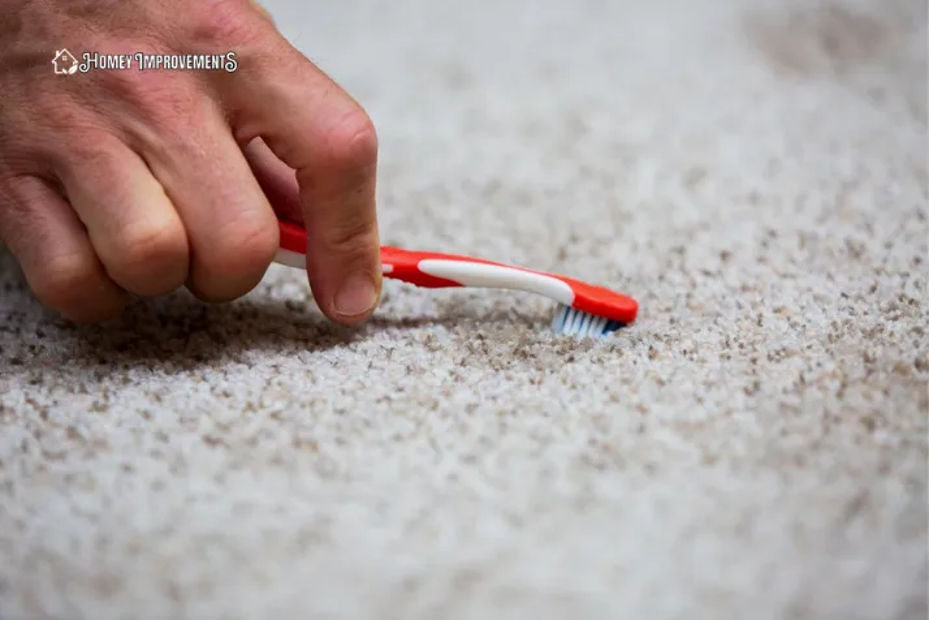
Prompt: The toothbrush bristle located at column 582, row 323 — depth (cm)?
Response: 40.5

Prompt: The toothbrush located at column 491, row 274 — depth (cm)?
Response: 40.4

Prompt: Point column 364, row 278 — depth (cm)?
Response: 38.5

Prompt: Point column 833, row 387 — depth (cm)?
Response: 34.9

Prompt: Point column 492, row 413 — depth (cm)?
Response: 34.7

Prompt: Point column 370, row 506 — depth (cm)?
Response: 31.8

Prompt: How far off is the toothbrush bristle located at column 582, row 323 from the toothbrush located at column 491, row 274 (cm)?
Response: 3.0

